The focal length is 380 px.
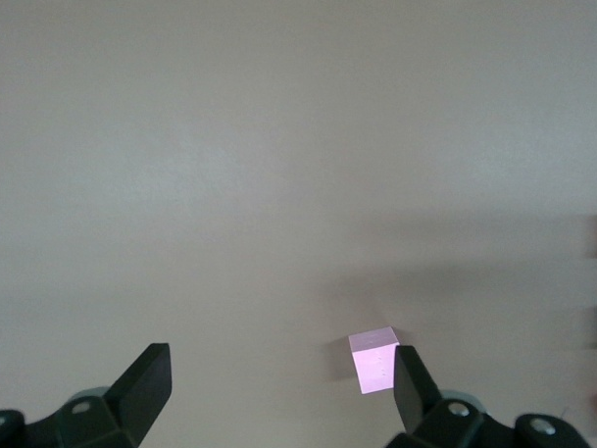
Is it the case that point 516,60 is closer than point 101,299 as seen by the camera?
Yes

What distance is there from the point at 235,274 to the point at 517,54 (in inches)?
19.98

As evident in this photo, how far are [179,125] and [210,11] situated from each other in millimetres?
167

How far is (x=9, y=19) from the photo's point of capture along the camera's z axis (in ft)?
1.79

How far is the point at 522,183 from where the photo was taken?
0.53m

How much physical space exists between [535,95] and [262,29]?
15.62 inches

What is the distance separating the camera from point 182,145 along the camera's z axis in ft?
1.80

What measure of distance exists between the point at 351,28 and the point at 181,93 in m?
0.26

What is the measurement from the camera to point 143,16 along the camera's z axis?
1.769ft

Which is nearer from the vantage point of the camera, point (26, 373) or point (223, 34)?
point (223, 34)

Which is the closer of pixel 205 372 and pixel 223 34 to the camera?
pixel 223 34

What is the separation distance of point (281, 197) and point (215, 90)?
0.18 metres

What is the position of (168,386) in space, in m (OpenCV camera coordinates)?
(-0.052, 0.065, 0.151)

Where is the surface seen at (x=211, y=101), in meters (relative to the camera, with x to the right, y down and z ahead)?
(-0.125, -0.175, 0.543)

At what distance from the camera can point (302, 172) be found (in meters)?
0.55

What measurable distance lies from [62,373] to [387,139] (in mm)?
599

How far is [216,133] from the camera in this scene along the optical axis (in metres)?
0.55

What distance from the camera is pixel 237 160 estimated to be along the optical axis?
0.55 meters

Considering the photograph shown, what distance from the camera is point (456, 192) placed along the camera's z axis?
1.765 feet

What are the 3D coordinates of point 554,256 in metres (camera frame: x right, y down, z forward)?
(0.372, 0.047, 0.540)

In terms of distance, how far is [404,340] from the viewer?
0.56m
